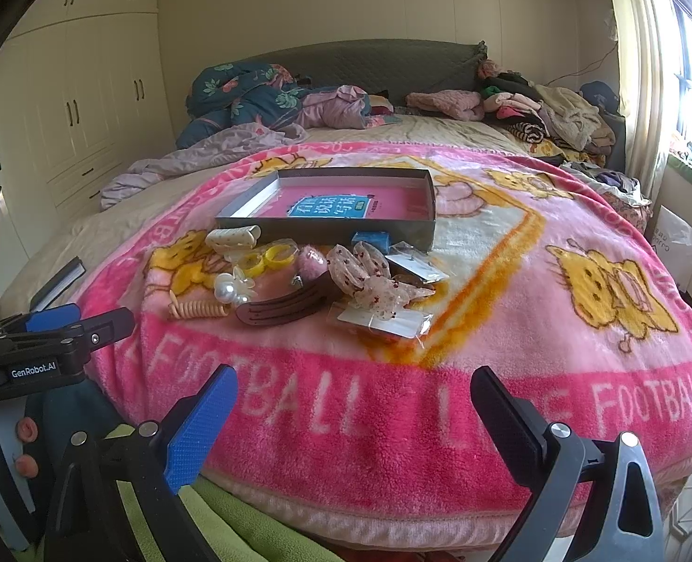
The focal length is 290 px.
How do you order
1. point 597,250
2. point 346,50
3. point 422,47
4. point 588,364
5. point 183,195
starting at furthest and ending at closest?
point 346,50
point 422,47
point 183,195
point 597,250
point 588,364

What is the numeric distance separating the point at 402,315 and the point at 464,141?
0.994m

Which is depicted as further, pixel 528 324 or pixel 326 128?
pixel 326 128

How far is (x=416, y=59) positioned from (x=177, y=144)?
1664 mm

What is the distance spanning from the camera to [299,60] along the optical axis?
1708 millimetres

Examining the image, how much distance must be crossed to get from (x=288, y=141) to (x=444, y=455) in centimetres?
112.2

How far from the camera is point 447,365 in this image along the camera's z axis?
216 mm

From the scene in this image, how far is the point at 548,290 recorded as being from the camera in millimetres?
260

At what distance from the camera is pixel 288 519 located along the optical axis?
171 mm

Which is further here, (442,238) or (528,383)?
(442,238)

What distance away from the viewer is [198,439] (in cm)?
7.4

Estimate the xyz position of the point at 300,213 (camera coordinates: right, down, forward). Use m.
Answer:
(-0.073, -0.107, 0.443)

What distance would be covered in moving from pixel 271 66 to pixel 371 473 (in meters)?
1.786

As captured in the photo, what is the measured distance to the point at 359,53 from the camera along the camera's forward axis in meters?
1.620

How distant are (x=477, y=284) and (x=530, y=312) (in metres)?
0.065

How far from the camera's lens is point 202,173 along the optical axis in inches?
34.46

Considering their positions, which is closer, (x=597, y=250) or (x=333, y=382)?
(x=333, y=382)

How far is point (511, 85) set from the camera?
1282 millimetres

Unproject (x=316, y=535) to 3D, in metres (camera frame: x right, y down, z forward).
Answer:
(-0.025, 0.202, 0.162)

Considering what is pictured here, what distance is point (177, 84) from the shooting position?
78.74 inches

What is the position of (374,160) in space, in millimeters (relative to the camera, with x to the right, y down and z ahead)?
(69, -299, 668)

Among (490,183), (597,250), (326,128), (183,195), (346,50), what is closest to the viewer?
(597,250)

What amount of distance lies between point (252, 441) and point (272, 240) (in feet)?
0.849
